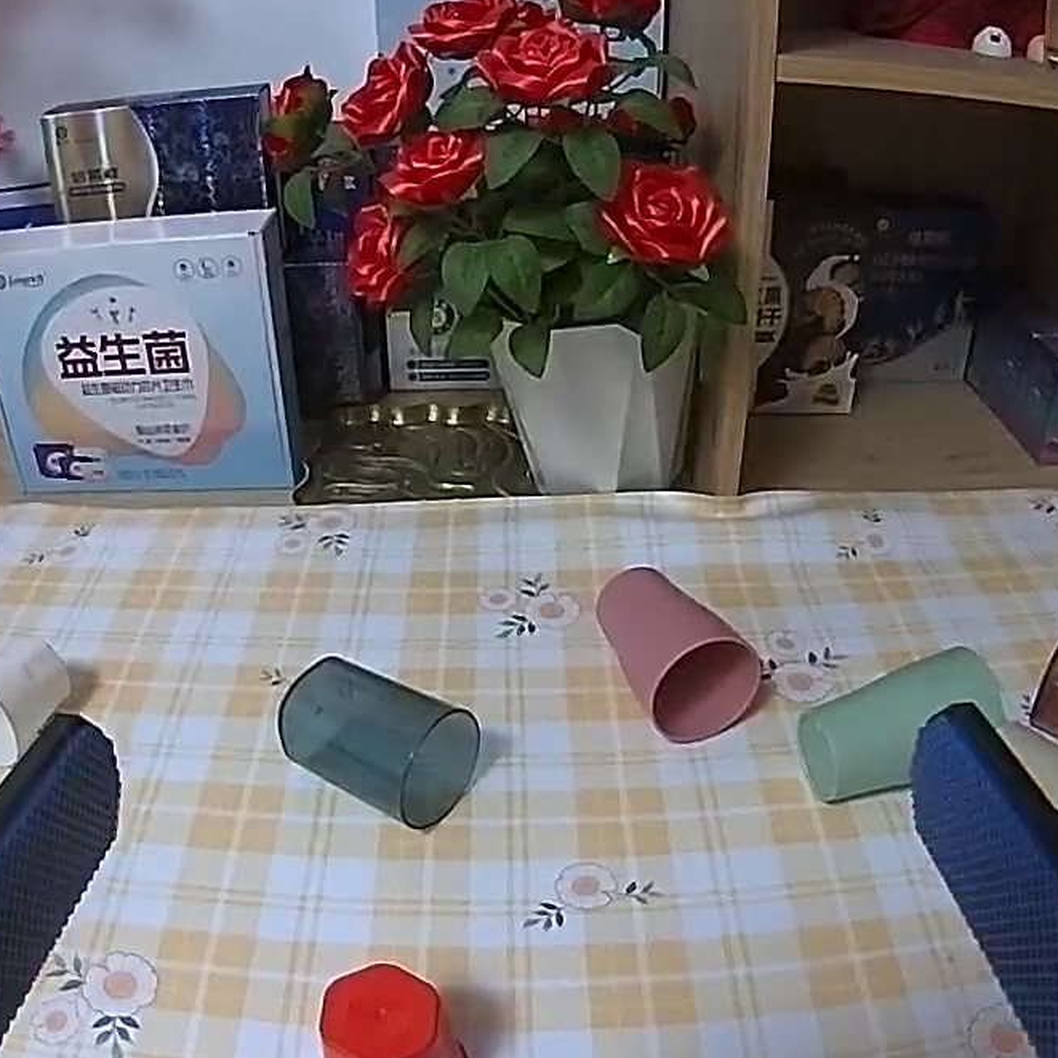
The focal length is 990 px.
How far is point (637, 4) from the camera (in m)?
0.624
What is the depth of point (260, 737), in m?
0.558
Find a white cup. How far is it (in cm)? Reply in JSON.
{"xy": [4, 701], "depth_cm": 50.4}
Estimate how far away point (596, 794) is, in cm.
52.1
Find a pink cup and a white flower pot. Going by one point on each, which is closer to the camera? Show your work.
Pink cup: pixel (697, 695), depth ≈ 57.8 cm
White flower pot: pixel (599, 428), depth ≈ 74.4 cm
Comparison: 57.8 < 74.4
Answer: pink cup
